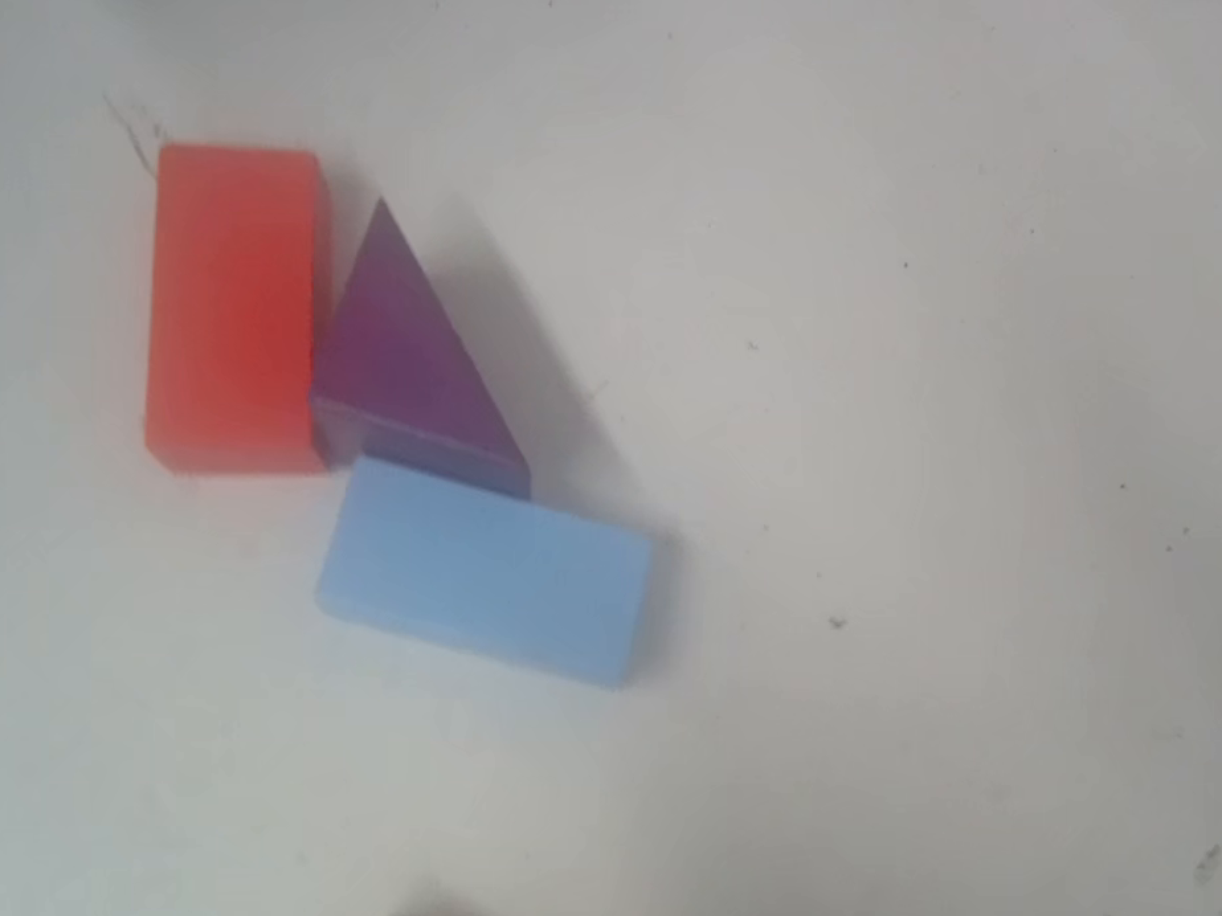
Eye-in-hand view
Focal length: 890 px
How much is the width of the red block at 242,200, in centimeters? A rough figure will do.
Approximately 3 centimeters.
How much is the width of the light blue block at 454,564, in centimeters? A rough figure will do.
Approximately 3 centimeters.
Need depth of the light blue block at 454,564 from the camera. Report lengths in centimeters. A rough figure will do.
Approximately 17 centimeters.
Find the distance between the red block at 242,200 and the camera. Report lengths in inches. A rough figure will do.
Approximately 7 inches.
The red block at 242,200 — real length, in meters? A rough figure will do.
Approximately 0.06 meters.
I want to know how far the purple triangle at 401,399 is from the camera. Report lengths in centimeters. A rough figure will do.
Approximately 16 centimeters.
